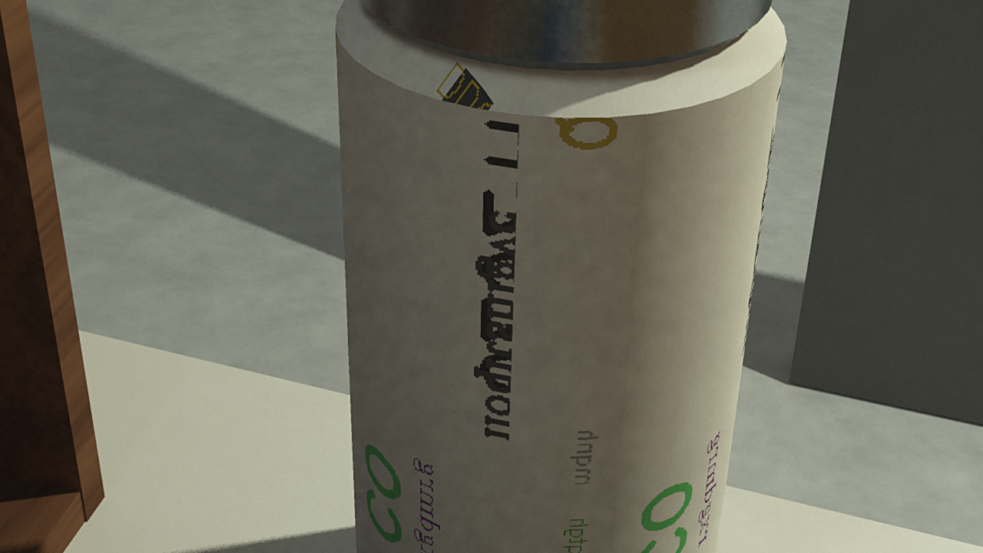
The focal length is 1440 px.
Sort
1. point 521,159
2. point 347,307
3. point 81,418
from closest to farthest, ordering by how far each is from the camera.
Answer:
point 521,159 < point 347,307 < point 81,418

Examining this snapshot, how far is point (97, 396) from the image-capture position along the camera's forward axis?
0.36 metres

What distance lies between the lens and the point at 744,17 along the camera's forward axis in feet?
0.69

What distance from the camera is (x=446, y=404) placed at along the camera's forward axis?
0.23 m

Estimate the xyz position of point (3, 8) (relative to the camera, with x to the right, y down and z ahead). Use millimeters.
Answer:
(-88, -49, 261)

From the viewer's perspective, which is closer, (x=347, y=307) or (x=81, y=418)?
(x=347, y=307)

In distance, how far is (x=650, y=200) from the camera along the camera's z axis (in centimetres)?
21.1

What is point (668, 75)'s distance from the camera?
206mm

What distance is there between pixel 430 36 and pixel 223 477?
16.5 cm

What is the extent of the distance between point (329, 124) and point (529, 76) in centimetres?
205.9

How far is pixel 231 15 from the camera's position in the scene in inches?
102.49

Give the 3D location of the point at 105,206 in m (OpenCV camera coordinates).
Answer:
(-0.536, -0.096, 2.001)

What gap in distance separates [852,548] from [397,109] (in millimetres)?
169

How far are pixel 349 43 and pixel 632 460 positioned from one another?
0.08 metres

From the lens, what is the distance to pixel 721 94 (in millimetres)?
209

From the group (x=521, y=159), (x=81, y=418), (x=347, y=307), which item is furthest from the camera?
(x=81, y=418)

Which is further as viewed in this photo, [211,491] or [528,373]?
[211,491]

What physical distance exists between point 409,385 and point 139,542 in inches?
4.42

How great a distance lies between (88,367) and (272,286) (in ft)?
4.83

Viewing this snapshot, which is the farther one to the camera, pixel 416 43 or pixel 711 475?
pixel 711 475

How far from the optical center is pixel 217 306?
179.4 cm

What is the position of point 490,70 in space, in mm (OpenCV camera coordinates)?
(0, -29, 205)

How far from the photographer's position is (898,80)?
4.757 ft
